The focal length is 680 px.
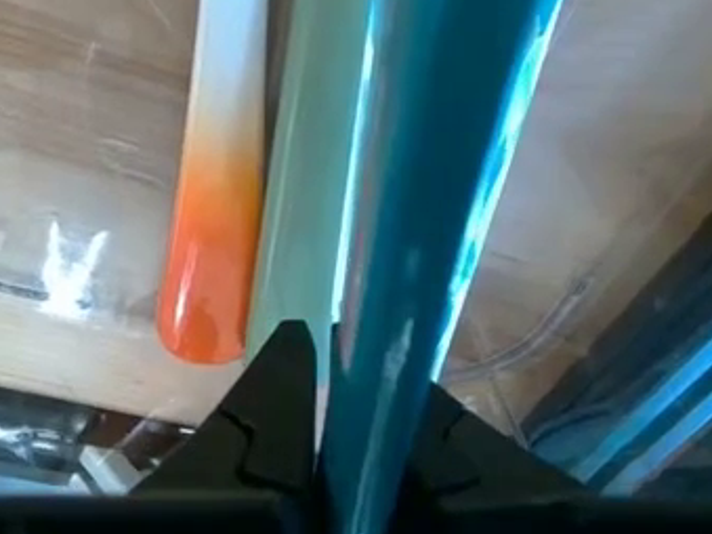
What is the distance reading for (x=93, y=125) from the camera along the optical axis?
11.2cm

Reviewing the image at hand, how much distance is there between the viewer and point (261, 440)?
6.8 centimetres

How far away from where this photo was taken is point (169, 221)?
12.8 cm

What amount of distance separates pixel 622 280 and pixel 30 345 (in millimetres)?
130

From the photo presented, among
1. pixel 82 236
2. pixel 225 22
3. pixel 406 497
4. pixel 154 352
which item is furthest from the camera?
pixel 154 352

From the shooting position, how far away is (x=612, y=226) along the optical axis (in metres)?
0.15

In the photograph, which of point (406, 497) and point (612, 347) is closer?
point (406, 497)

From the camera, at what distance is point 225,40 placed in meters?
0.10

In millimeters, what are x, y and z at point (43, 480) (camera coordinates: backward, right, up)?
(-170, -81, -56)

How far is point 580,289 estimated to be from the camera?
0.16m

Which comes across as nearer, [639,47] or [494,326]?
[639,47]

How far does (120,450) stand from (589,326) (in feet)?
0.39

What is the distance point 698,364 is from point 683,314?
1.2cm

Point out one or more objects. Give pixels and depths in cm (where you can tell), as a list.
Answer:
- pale green handle [313,137]
- white-and-orange handle [219,114]: 11.0 cm
- teal utensil handle [444,223]: 4.8 cm

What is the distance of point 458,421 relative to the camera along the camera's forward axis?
0.07 metres

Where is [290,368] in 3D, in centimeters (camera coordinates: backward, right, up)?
(-8.6, -0.8, -1.3)

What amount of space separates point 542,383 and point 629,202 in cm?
5.2

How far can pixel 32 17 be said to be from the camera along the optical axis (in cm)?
9.9
